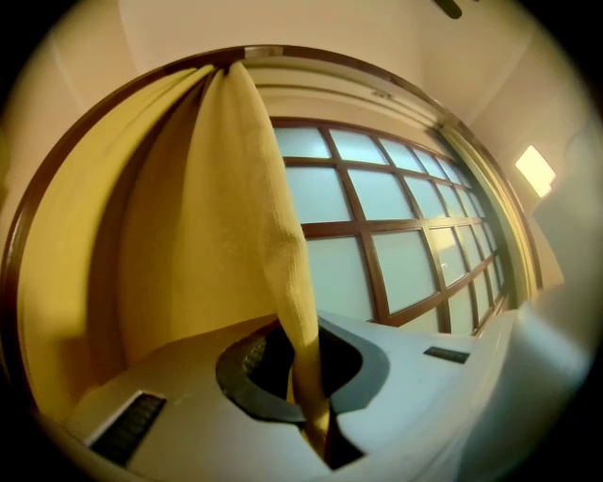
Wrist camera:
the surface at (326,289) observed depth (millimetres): 318
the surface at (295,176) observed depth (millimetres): 430
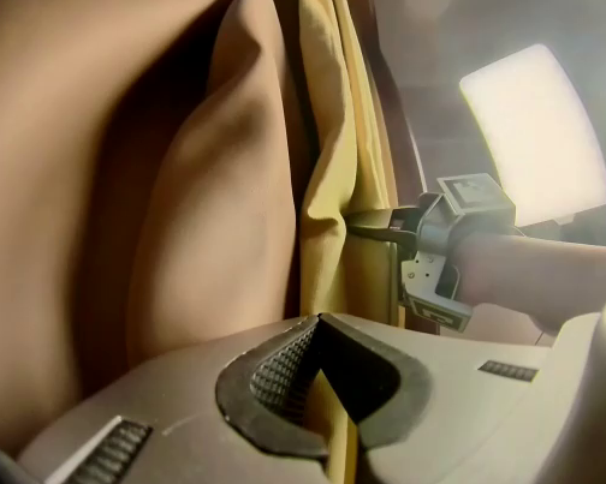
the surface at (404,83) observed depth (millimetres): 944
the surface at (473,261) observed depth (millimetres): 123
